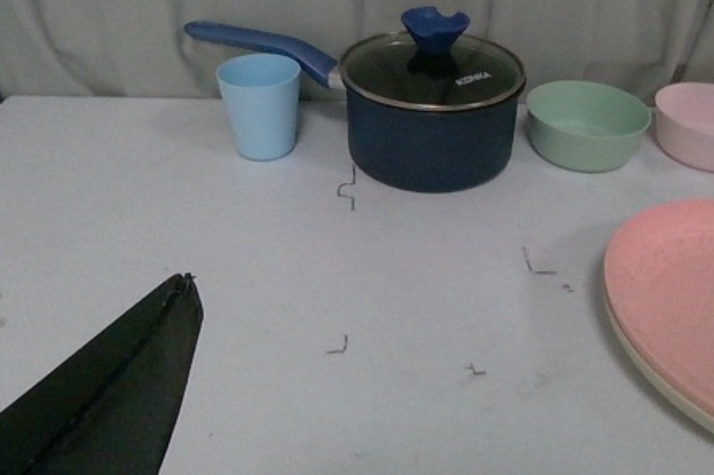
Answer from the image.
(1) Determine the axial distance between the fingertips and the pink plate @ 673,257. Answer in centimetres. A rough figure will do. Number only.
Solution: 30
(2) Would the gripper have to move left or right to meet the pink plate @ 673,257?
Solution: right
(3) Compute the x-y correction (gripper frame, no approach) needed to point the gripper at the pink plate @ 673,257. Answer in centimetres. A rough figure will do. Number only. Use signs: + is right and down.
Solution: (21, 25)
